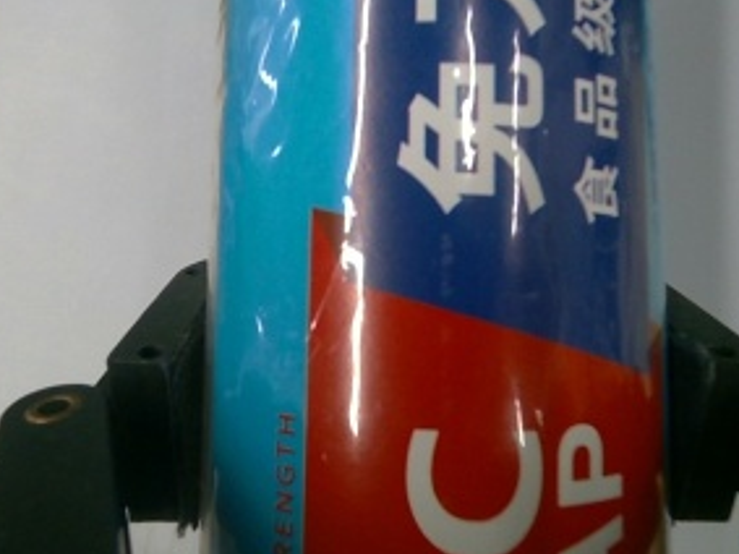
the point at [518, 341] depth estimate:
6.3 cm
the roll near [437, 210] to the point at [518, 341] dist:
1.7 cm
point-to-point distance the point at [322, 471]–the point at [61, 411]:
3.3 cm
camera depth of the roll near [437, 210]:
6.3 cm
distance between the point at [421, 432] and the point at [440, 348]:
0.9 cm
